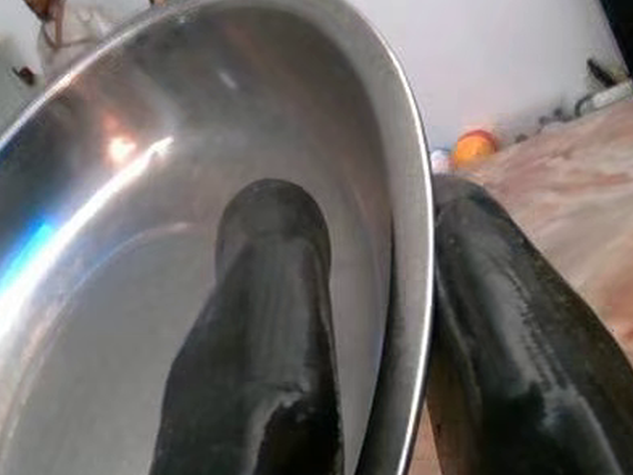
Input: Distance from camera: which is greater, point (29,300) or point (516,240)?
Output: The more distant is point (29,300).
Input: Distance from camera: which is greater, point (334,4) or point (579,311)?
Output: The more distant is point (334,4).
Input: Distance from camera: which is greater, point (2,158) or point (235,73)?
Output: The more distant is point (2,158).
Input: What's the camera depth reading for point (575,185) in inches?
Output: The depth is 28.6in.
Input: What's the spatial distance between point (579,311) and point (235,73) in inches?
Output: Estimated: 4.3in.
